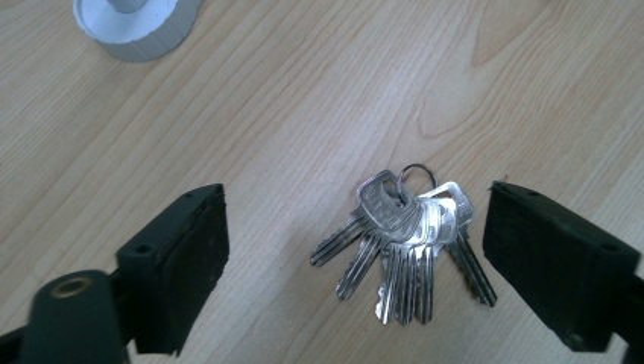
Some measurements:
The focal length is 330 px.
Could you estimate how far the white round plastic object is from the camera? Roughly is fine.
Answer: About 158 millimetres.
